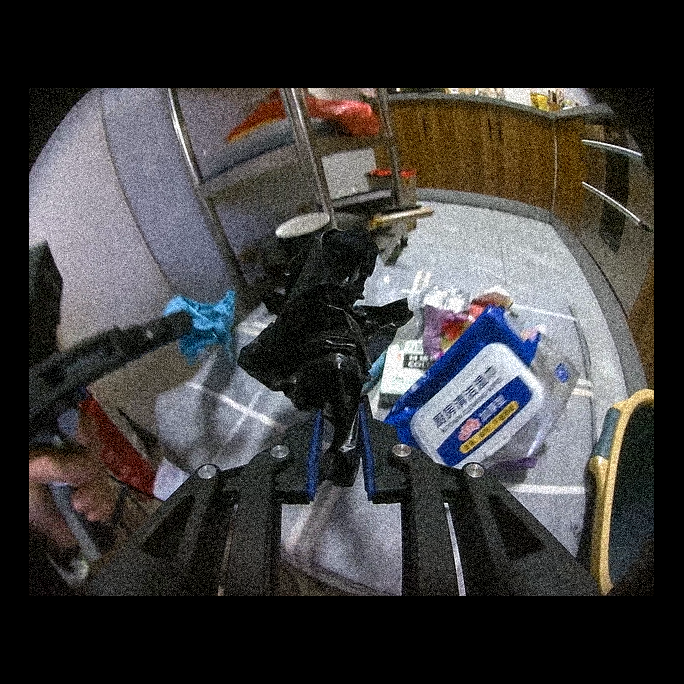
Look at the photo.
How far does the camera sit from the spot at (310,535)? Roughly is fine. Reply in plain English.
15 centimeters, roughly.
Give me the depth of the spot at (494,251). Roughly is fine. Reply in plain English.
The spot at (494,251) sits about 79 centimeters away.
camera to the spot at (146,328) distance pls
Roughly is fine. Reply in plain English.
12 centimeters or so.
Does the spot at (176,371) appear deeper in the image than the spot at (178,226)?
yes
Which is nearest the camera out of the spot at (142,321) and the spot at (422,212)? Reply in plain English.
Pretty sure it's the spot at (142,321).
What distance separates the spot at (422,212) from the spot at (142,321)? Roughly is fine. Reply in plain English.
roughly 79 centimeters
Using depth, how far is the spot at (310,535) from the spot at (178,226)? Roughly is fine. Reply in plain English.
Looks like 67 centimeters.
